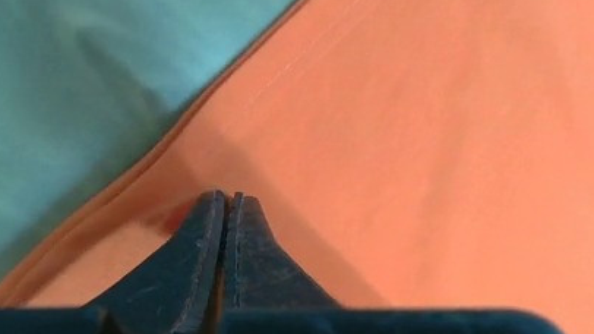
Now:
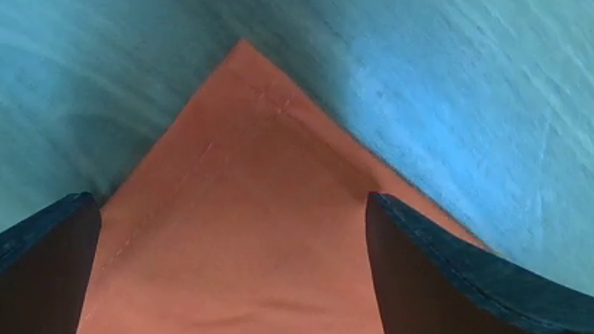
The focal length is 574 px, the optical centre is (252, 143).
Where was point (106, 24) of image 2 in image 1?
[184, 12]
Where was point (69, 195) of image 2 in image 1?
moved
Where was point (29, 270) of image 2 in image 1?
on the gripper
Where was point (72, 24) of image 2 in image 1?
[156, 12]
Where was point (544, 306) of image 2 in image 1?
on the gripper
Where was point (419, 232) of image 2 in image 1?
on the gripper
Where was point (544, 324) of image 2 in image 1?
on the gripper
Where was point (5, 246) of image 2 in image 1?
on the gripper
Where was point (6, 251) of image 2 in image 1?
on the gripper
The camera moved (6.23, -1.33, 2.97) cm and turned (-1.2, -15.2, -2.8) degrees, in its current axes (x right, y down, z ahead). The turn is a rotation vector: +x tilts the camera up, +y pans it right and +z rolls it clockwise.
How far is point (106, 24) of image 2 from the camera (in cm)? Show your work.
In image 1: (184, 12)
Lens distortion: small
Without the rotation = (184, 12) rotated by (1.2, 15.2, 2.8) degrees = (344, -1)
Parallax in x = 344 - 106 = 238 px
Pixels from centre = 344 - 252 = 92 px
Depth = (focal length · move right - pixels from centre · move ahead) / parallax = (574 · 6.23 - 92 · 2.97) / 238 = (3576.02 - 273.24) / 238 = 3302.78 / 238 = 13.9 cm
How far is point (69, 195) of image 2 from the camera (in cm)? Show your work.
In image 1: it moved, so can't triangulate
Estimated depth ≈ 14.7 cm
